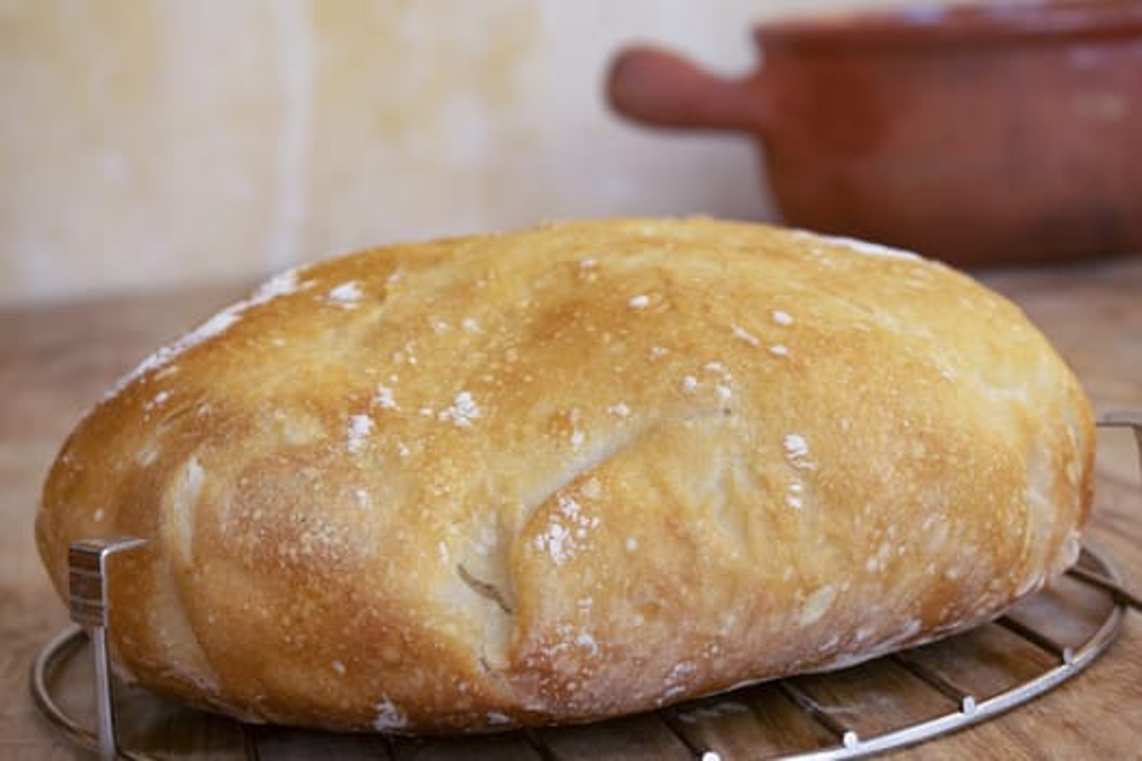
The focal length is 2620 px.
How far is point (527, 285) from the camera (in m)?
0.68
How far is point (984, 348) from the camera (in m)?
0.67
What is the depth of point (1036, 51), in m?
1.08
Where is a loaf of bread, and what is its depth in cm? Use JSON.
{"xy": [568, 472], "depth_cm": 62.9}
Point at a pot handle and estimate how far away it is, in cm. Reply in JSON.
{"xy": [679, 92], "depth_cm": 112.4}
